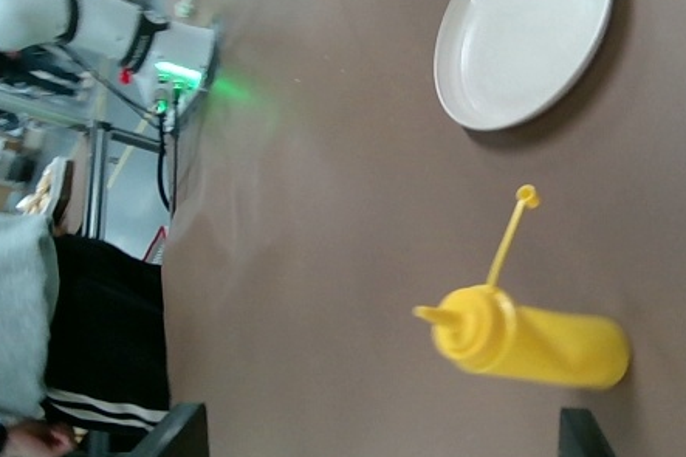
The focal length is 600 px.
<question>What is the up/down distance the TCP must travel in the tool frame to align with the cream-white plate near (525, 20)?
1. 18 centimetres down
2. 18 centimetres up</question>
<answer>2</answer>
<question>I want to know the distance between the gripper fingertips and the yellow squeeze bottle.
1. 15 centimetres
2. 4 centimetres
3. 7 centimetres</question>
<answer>1</answer>
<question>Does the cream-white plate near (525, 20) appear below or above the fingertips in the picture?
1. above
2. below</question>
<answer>1</answer>
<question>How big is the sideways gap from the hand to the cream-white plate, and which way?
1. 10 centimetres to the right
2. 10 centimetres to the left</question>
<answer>1</answer>
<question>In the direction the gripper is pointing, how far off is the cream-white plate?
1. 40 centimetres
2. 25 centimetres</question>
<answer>1</answer>
